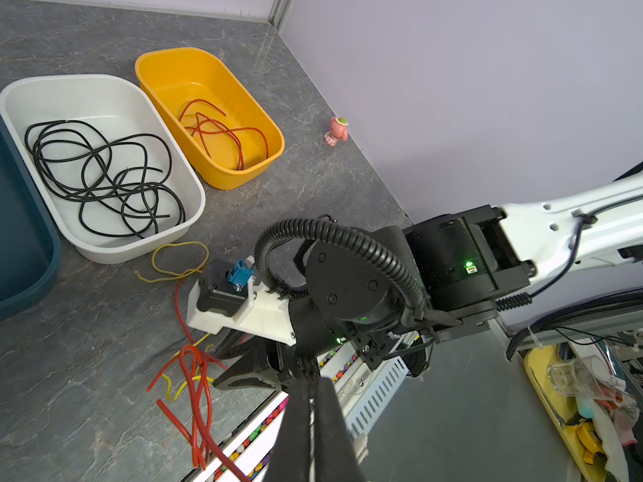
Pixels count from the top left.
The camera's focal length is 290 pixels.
- what depth is the spot at pixel 409,136 at
A. 131.3 cm
B. 40.9 cm
C. 73.3 cm
D. 22.8 cm
- C
- Quick one: depth of the spot at pixel 109,143?
A. 38.2 cm
B. 82.0 cm
- A
- Compute the depth of the spot at pixel 32,119 in camera coordinates.
A. 35.9 cm
B. 56.0 cm
- A
- What's the distance from my viewpoint to the spot at pixel 398,23?
A. 43.8 cm
B. 65.6 cm
- B
- The spot at pixel 185,169 or the spot at pixel 630,91, farther from camera?
A. the spot at pixel 630,91
B. the spot at pixel 185,169
- A
- How far does the spot at pixel 398,23 sit from the spot at pixel 36,467?
A. 55.4 cm
B. 87.8 cm
- B
- What depth does the camera see the spot at pixel 36,467 at?
A. 47.0 cm
B. 26.6 cm
- B
- Roughly how far is the spot at pixel 109,143 from the spot at pixel 32,119 in the actual scene?
A. 36.2 cm
B. 9.3 cm
C. 14.6 cm
D. 23.0 cm
- B
